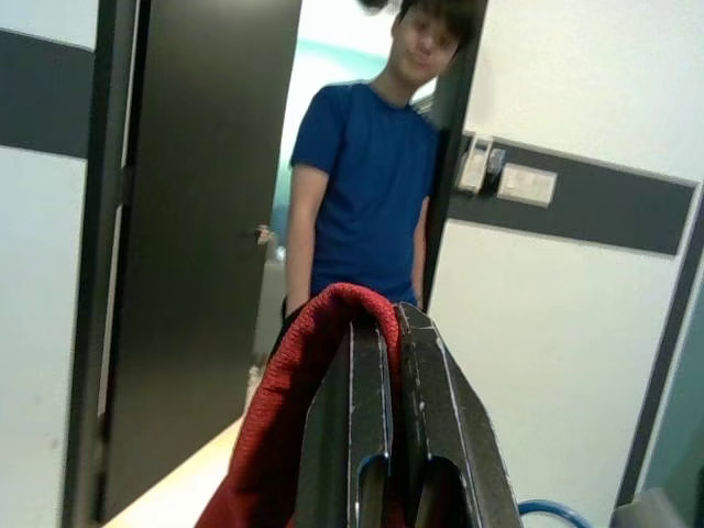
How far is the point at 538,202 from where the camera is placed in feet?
3.89

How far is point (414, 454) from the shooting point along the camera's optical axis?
0.218 ft

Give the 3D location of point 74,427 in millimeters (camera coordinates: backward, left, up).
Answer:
(-909, 569, -332)

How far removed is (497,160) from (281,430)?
1150 millimetres

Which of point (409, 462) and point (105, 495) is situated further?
point (105, 495)

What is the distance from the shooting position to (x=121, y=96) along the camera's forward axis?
80.5 centimetres

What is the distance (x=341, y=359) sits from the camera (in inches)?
3.11

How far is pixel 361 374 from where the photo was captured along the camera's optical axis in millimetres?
74

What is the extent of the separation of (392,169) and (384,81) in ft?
0.64

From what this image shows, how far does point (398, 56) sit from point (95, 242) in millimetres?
714

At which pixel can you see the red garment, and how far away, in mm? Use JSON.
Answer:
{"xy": [282, 429], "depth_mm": 98}

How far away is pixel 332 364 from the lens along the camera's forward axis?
80 millimetres

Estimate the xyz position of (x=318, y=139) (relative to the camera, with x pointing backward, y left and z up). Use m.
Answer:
(-0.944, 0.074, 0.264)

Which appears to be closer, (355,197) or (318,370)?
(318,370)

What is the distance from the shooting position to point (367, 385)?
0.07 metres

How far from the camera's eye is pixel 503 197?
1168mm

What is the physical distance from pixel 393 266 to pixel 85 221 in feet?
2.06

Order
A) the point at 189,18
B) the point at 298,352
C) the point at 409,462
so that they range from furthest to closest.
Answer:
the point at 189,18 > the point at 298,352 > the point at 409,462
